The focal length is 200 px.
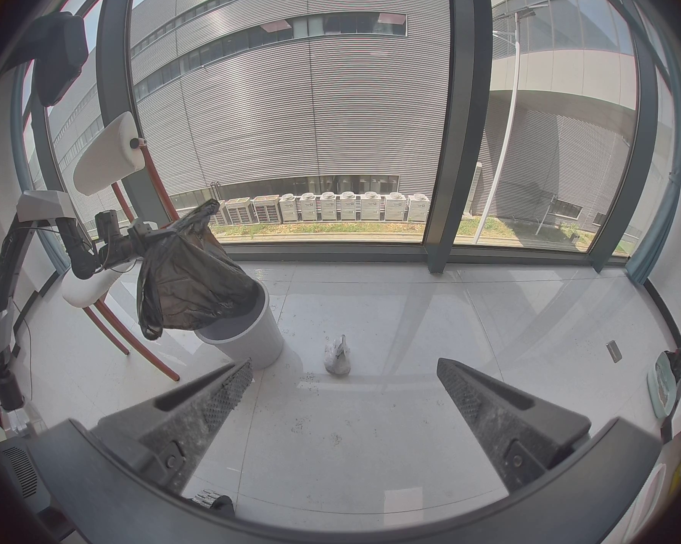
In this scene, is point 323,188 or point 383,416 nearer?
point 383,416

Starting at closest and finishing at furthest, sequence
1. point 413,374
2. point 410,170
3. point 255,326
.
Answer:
1. point 255,326
2. point 413,374
3. point 410,170

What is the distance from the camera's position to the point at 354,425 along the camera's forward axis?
0.46 meters

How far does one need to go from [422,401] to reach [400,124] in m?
0.95

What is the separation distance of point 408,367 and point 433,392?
0.364 ft

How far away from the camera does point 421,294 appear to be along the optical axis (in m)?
0.79

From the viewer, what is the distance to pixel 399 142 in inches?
26.16

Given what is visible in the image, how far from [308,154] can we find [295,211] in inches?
10.75

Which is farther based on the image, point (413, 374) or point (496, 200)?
point (496, 200)

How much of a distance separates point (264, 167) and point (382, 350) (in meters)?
0.86

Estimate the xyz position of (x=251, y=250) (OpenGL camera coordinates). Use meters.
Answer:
(-0.474, 0.110, -0.998)

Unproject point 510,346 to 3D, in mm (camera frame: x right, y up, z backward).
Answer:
(633, -285, -567)

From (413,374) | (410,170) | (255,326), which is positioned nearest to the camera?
(255,326)

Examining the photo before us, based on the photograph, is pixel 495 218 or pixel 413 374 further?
pixel 495 218

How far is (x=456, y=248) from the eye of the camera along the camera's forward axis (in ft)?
3.03

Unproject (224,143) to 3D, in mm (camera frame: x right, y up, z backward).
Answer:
(-508, 551, -687)

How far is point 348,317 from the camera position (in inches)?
28.67

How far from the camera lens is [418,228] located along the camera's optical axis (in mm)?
909

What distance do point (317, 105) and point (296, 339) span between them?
857 mm

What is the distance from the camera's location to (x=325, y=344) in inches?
25.68

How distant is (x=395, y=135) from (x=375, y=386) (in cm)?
88.1

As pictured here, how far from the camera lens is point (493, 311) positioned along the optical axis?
2.274ft

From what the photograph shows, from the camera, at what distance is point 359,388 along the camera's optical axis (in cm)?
54.0
